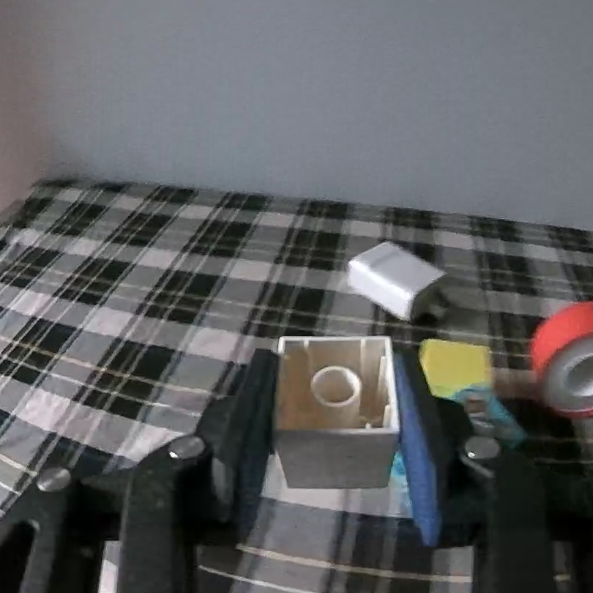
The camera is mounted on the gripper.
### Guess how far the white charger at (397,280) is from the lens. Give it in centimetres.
Approx. 25.1 centimetres.

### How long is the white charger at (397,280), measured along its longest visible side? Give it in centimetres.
Approx. 5.9 centimetres.

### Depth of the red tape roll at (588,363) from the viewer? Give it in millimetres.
Approx. 178 millimetres.

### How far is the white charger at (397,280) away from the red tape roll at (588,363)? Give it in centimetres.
Approx. 11.5 centimetres.

